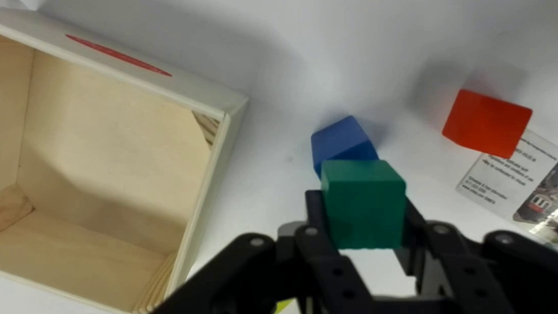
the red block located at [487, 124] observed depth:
7.7 in
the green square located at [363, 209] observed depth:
5.6 in
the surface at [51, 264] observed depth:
8.8 in
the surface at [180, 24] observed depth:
8.6 in
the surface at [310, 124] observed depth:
9.1 in
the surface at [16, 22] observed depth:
7.1 in
